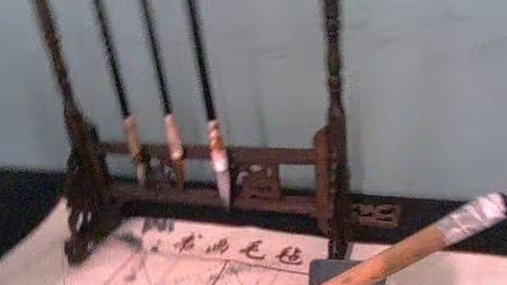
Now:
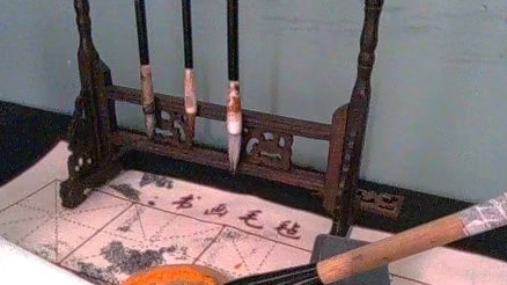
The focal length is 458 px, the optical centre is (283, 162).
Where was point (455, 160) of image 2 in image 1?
[445, 161]
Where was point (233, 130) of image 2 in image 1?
[219, 168]
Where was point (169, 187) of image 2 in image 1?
[170, 229]
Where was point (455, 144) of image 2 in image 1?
[442, 146]
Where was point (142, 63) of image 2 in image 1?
[124, 116]
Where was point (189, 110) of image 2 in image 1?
[174, 155]
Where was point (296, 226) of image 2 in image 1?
[298, 251]
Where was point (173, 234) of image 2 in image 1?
[177, 277]
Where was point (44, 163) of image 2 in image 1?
[46, 225]
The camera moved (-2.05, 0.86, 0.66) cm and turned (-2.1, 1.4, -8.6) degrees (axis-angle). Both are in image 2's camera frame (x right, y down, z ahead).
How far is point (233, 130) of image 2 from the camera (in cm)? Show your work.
In image 1: (219, 168)
Lens distortion: small
Corrected for the turn = (219, 168) rotated by (2.1, -1.4, 8.6) degrees = (209, 141)
Shift in x = 209 - 233 = -24 px
Pixels from centre = 209 - 283 = -74 px
Depth = (focal length * move right - pixels from centre * move ahead) / shift = (458 * (-2.05) - (-74) * 0.66) / (-24) = (-938.9 - (-48.84)) / (-24) = -890.06 / (-24) = 37.1 cm
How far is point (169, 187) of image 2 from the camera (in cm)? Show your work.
In image 1: (170, 229)
Lens distortion: small
Corrected for the turn = (170, 229) rotated by (2.1, -1.4, 8.6) degrees = (151, 194)
Shift in x = 151 - 169 = -18 px
Pixels from centre = 151 - 283 = -132 px
Depth = (focal length * move right - pixels from centre * move ahead) / shift = (458 * (-2.05) - (-132) * 0.66) / (-18) = (-938.9 - (-87.12)) / (-18) = -851.78 / (-18) = 47.3 cm
